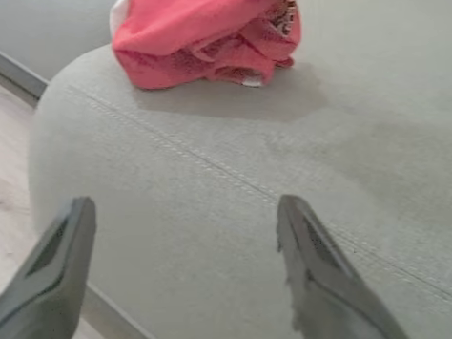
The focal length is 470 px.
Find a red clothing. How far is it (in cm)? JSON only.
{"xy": [206, 20], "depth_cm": 38.8}
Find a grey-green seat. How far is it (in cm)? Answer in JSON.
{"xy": [430, 141], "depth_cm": 40.7}
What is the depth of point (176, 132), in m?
0.427
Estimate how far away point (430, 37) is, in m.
0.635
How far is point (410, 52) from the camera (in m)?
0.577
